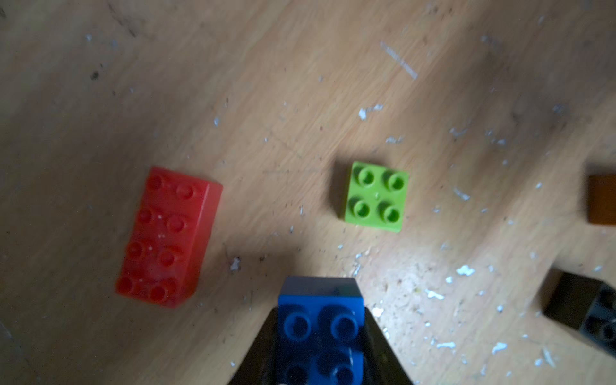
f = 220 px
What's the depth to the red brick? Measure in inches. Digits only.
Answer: 4.3
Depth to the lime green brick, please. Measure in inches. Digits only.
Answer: 4.6
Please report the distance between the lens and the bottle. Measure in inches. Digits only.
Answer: Not in view
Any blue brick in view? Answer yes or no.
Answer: Yes
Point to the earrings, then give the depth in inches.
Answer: Can't see any earrings
